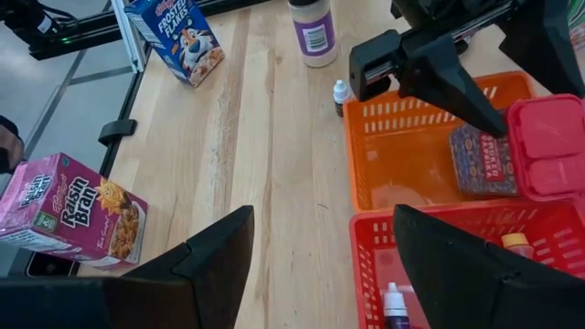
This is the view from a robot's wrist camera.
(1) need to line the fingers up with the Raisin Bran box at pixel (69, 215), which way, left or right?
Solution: Easy: left.
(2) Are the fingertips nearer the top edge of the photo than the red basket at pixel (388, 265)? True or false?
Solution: True.
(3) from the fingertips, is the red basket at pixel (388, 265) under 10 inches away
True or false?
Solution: True.
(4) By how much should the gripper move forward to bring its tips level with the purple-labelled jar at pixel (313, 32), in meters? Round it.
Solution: Estimated 0.29 meters.
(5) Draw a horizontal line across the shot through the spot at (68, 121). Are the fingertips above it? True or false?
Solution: False.
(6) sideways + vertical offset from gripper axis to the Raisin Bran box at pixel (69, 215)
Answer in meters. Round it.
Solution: The gripper should go 0.20 meters to the left and 0.07 meters down.
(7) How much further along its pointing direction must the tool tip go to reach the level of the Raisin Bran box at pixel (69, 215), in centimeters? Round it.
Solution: The Raisin Bran box at pixel (69, 215): 12 centimeters.
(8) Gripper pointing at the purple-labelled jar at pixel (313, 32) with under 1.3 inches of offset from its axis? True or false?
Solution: False.
